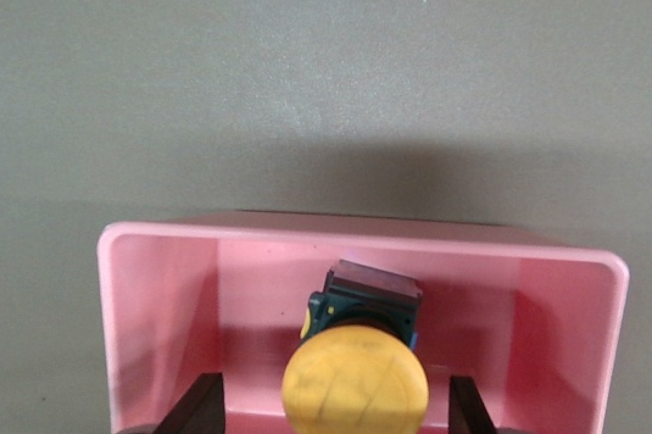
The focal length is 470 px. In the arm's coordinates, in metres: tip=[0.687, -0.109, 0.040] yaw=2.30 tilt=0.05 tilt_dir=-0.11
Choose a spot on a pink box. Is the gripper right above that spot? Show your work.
Pink box: pixel (206, 294)
Spot straight below the gripper: (340, 395)
Error right in the image ≈ -0.055 m
Error up in the image ≈ 0.028 m
Image right, in the arm's axes = (cos(yaw), sin(yaw)) = (cos(2.30), sin(2.30)) = (-0.666, 0.746)
Image up, in the arm's axes = (-sin(yaw), cos(yaw)) = (-0.746, -0.666)
Move = error right × image right + error up × image up = -0.055 × (-0.666, 0.746) + 0.028 × (-0.746, -0.666) = (0.016, -0.060) m
Target = tip + move = (0.687, -0.109) + (0.016, -0.060) = (0.703, -0.169) m
Distance to move = √(0.016² + (-0.060)²) = 0.062 m
Lined up (within 0.02 m)? 0.062 ≥ 0.02, so no
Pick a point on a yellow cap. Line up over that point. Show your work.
Yellow cap: pixel (356, 385)
Spot straight below the gripper: (340, 395)
Error right in the image ≈ 0.009 m
Error up in the image ≈ 0.025 m
Image right, in the arm's axes = (cos(yaw), sin(yaw)) = (cos(2.30), sin(2.30)) = (-0.666, 0.746)
Image up, in the arm's axes = (-sin(yaw), cos(yaw)) = (-0.746, -0.666)
Move = error right × image right + error up × image up = 0.009 × (-0.666, 0.746) + 0.025 × (-0.746, -0.666) = (-0.025, -0.010) m
Target = tip + move = (0.687, -0.109) + (-0.025, -0.010) = (0.662, -0.119) m
Distance to move = √((-0.025)² + (-0.010)²) = 0.027 m
Lined up to begin with (within 0.02 m)? 0.027 ≥ 0.02, so no
